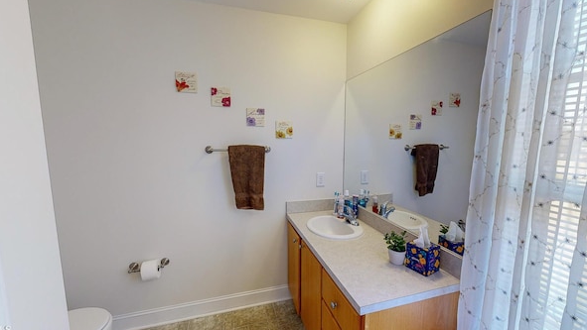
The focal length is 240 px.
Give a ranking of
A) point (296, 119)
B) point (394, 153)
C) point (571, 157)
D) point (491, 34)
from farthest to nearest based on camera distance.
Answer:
point (296, 119)
point (394, 153)
point (491, 34)
point (571, 157)

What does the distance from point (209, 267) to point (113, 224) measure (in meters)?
0.77

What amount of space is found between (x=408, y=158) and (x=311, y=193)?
35.9 inches

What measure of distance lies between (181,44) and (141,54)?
0.28 meters

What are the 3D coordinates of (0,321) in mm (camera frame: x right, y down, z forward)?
(-645, 347, 541)

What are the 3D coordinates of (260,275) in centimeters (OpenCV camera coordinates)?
(-29, 99, 210)

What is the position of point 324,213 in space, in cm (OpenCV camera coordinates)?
(28, 43, 210)

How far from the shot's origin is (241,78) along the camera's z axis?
74.8 inches

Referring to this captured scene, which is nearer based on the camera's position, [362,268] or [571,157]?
[571,157]

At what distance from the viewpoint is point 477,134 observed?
95 centimetres

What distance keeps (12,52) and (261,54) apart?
4.87 feet

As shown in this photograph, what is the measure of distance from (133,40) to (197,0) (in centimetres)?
53

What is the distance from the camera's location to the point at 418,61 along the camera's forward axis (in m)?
1.37

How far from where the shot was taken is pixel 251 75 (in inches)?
75.5

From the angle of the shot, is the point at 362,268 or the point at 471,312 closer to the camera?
the point at 471,312

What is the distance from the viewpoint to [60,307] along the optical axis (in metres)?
0.81

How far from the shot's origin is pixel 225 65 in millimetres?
1866

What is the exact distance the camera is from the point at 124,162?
1.76 meters

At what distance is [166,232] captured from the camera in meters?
1.88

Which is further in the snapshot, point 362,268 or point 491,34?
point 362,268

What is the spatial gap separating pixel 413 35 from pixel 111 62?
1975 millimetres

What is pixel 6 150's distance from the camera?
61 cm

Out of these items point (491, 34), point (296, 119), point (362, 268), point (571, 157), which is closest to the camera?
point (571, 157)
